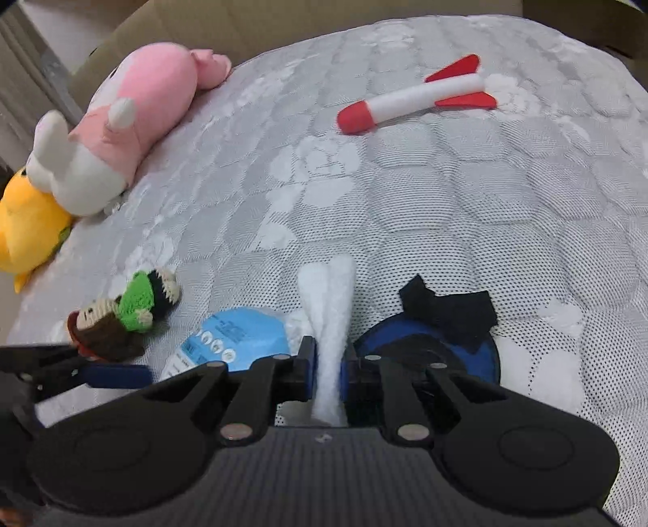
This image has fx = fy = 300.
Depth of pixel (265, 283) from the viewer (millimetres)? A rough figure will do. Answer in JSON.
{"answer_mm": 239}
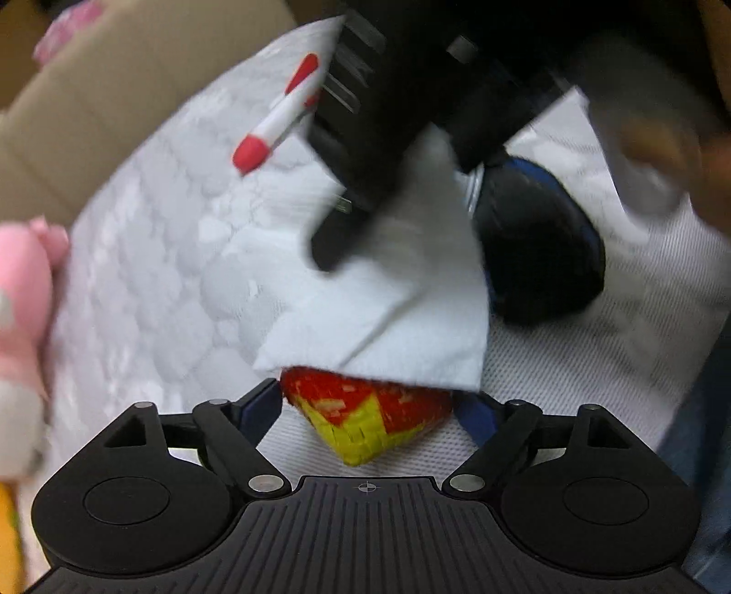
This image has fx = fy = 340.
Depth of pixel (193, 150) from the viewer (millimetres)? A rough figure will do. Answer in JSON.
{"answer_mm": 400}
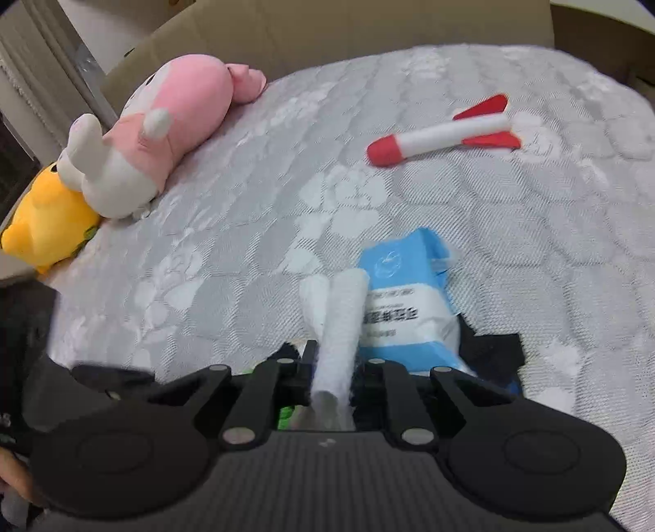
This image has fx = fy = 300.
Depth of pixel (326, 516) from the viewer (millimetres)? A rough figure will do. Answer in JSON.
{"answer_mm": 36}
